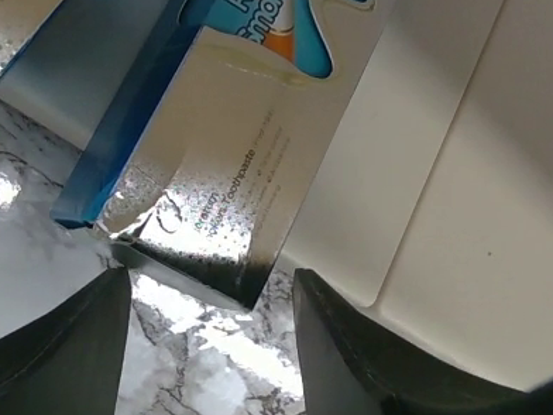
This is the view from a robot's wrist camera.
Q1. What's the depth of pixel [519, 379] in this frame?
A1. 0.265 m

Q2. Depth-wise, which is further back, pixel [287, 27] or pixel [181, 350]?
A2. pixel [181, 350]

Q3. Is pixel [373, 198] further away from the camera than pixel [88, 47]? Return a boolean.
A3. true

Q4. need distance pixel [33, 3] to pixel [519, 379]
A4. 0.256 m

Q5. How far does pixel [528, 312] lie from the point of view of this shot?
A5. 0.267 m

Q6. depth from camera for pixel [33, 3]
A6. 0.107 m

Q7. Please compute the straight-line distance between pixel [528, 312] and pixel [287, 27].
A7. 0.194 m

